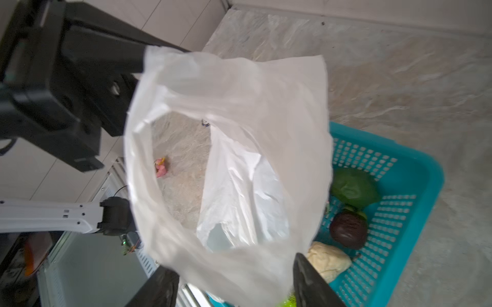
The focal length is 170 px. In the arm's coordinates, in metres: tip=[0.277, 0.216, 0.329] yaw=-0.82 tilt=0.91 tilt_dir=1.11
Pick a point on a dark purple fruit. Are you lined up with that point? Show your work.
Dark purple fruit: pixel (349, 224)
Spot straight below the gripper: (298, 239)
Error right in the image ≈ 0.090 m
Error up in the image ≈ 0.024 m
Image right, in the arm's axes = (cos(yaw), sin(yaw)) = (cos(-0.82), sin(-0.82)) = (0.682, -0.731)
Image up, in the arm's axes = (-sin(yaw), cos(yaw)) = (0.731, 0.682)
Move = error right × image right + error up × image up = 0.090 × (0.682, -0.731) + 0.024 × (0.731, 0.682) = (0.079, -0.049) m
Goal = tip + move = (0.277, 0.216) + (0.079, -0.049) = (0.356, 0.167) m
Distance to move = √(0.079² + (-0.049)²) = 0.093 m
Lined up (within 0.02 m)? 0.093 ≥ 0.02, so no
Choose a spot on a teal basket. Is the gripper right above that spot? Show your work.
Teal basket: pixel (407, 173)
Spot straight below the gripper: (298, 239)
Error right in the image ≈ 0.176 m
Error up in the image ≈ 0.089 m
Image right, in the arm's axes = (cos(yaw), sin(yaw)) = (cos(-0.82), sin(-0.82)) = (0.682, -0.731)
Image up, in the arm's axes = (-sin(yaw), cos(yaw)) = (0.731, 0.682)
Move = error right × image right + error up × image up = 0.176 × (0.682, -0.731) + 0.089 × (0.731, 0.682) = (0.185, -0.068) m
Goal = tip + move = (0.277, 0.216) + (0.185, -0.068) = (0.462, 0.148) m
Distance to move = √(0.185² + (-0.068)²) = 0.197 m
Lined up (within 0.02 m)? 0.197 ≥ 0.02, so no
